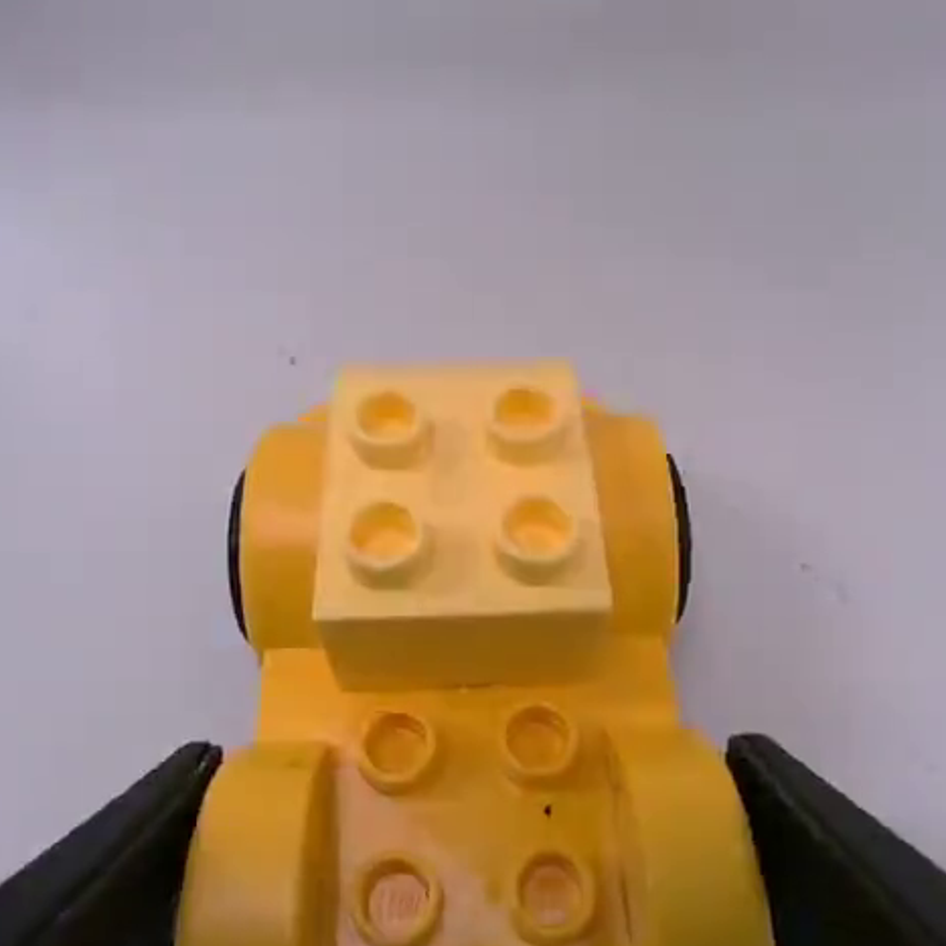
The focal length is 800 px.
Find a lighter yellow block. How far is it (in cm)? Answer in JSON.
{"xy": [458, 487], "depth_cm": 8.7}
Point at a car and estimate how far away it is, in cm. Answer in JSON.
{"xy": [470, 712], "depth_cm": 8.6}
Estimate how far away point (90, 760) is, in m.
0.12
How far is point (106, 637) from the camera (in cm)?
12.8
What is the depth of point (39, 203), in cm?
19.8
